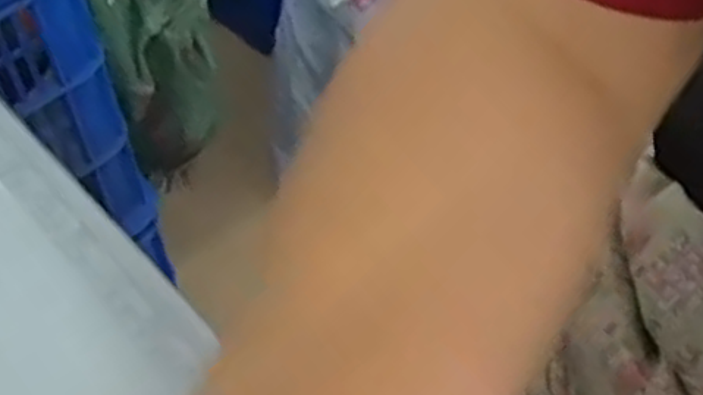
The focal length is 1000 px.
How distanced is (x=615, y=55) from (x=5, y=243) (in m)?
0.210

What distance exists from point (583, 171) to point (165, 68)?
69.1 cm

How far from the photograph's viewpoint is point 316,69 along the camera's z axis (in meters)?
1.158

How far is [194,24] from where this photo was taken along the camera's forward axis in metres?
0.899

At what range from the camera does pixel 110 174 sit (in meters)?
0.862

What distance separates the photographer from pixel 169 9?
0.874 meters

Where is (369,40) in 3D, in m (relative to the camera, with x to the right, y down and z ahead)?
(0.005, -0.045, 0.285)

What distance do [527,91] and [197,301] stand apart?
97.3 cm

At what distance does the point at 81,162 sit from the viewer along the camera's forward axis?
0.830 metres

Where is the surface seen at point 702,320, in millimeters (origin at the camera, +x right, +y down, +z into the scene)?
(136, 48, 390)

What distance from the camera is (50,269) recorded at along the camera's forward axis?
34.0 centimetres

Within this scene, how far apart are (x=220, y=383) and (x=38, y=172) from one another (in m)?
0.185

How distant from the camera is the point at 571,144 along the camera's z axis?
261mm

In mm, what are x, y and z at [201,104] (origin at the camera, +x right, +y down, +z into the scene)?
(-149, -92, 981)

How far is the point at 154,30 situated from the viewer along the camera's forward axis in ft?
2.850

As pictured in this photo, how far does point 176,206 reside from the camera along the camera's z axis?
113.7cm

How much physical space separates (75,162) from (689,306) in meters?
0.569
